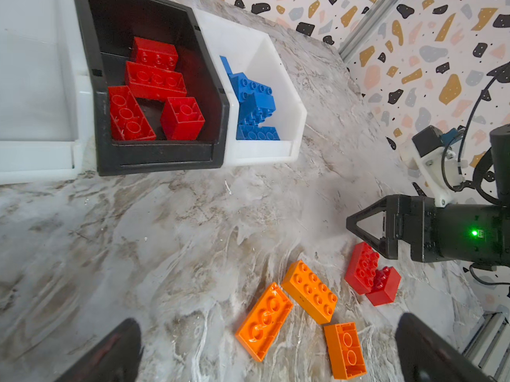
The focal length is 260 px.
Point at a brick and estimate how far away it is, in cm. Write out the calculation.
Position in the image: (301, 285)
Edges: (288, 270), (332, 315)
Apparent size = √((332 − 288)² + (315 − 270)²) = 63 px
True size ≈ 6.8 cm
Depth = focal length × true size / apparent size = 260 × 6.8 / 63 = 28.1 cm
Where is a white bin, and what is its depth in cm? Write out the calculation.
Position in the image: (235, 41)
Edges: (243, 25), (269, 163)
Apparent size = √((269 − 243)² + (163 − 25)²) = 140 px
True size ≈ 18.7 cm
Depth = focal length × true size / apparent size = 260 × 18.7 / 140 = 34.7 cm
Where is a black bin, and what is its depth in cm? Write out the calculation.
Position in the image: (119, 13)
Edges: (91, 74), (210, 58)
Apparent size = √((210 − 91)² + (74 − 58)²) = 120 px
True size ≈ 12.0 cm
Depth = focal length × true size / apparent size = 260 × 12.0 / 120 = 26.0 cm
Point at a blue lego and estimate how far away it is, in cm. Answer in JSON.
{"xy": [247, 132], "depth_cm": 34.9}
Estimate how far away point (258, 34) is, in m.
0.377
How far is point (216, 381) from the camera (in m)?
0.224
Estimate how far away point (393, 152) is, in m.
0.638
